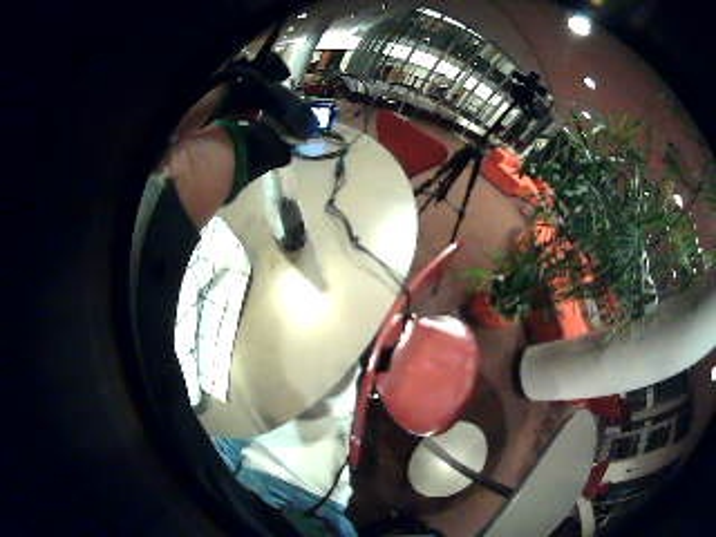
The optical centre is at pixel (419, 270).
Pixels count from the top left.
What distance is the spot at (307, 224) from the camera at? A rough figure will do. The spot at (307, 224) sits 11 in from the camera.
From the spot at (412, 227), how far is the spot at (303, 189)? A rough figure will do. Straight-line distance, the spot at (412, 227) to the spot at (303, 189): 10 in.
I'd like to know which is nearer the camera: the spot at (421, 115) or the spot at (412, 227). Looking at the spot at (421, 115) and the spot at (412, 227), the camera sits closer to the spot at (412, 227).
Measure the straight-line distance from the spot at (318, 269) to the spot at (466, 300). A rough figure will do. As the crow flies, the spot at (318, 269) to the spot at (466, 300) is 41 in.
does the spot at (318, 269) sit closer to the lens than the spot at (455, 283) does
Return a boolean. True
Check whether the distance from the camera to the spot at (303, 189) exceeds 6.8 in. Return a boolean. True
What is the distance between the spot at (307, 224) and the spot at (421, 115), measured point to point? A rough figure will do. A straight line from the spot at (307, 224) to the spot at (421, 115) would be 167 in long.
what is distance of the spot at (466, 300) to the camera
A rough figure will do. Measured from the camera, the spot at (466, 300) is 46 in away.
